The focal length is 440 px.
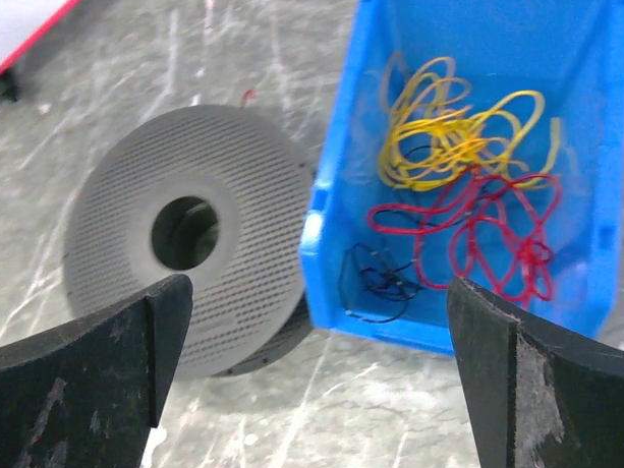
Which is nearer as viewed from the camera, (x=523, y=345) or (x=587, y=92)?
(x=523, y=345)

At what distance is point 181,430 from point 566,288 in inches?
11.45

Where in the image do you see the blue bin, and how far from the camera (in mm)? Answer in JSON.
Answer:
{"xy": [323, 195], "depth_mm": 243}

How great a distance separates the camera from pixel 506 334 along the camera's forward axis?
96 mm

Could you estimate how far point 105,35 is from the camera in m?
0.482

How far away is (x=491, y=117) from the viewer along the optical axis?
33.5cm

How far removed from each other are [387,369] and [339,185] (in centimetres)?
14.5

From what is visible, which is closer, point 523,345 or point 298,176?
point 523,345

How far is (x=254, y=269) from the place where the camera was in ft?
0.954

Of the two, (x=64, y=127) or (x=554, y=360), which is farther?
(x=64, y=127)

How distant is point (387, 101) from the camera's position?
0.322 meters

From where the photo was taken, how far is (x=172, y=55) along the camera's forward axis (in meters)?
0.449

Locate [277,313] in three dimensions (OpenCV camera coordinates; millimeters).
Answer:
(-21, 50, 279)

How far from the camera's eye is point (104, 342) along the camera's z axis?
9.7cm

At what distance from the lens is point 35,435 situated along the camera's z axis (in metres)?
0.075

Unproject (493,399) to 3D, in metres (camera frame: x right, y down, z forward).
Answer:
(0.044, 0.040, 0.104)

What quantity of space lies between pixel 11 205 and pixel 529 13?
0.487 metres
